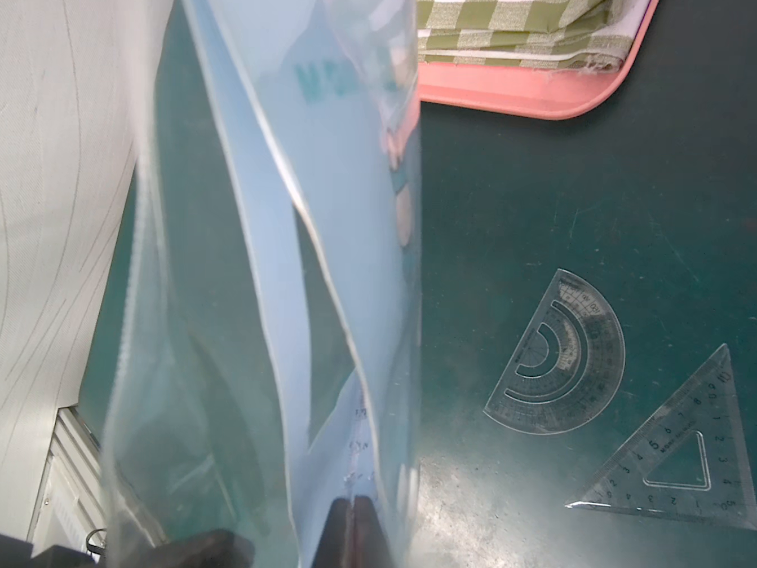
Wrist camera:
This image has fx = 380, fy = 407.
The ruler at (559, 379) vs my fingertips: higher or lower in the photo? Higher.
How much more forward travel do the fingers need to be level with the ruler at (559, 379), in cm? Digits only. 13
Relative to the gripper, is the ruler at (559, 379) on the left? No.
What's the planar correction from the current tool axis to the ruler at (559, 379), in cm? right: 13 and down: 6
